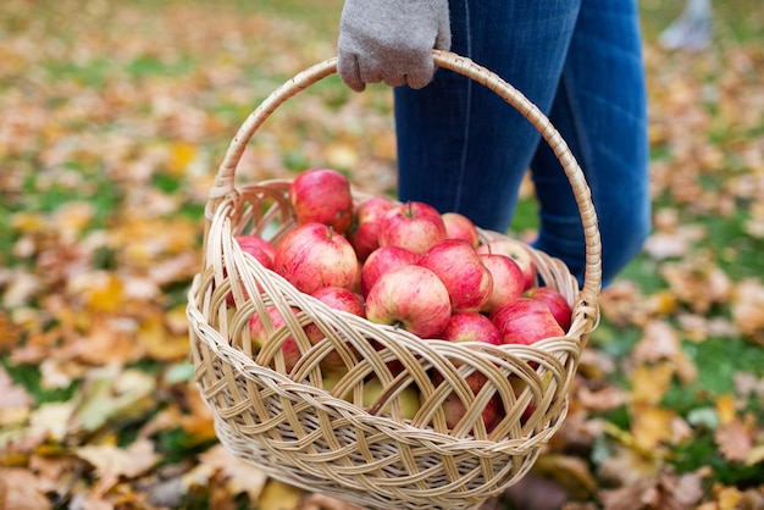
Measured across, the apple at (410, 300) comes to 2.8 in.
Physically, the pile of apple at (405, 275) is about 12.1 in in length.
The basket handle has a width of 11.3 in.
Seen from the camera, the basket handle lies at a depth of 30.6 in.
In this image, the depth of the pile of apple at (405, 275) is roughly 31.4 in.
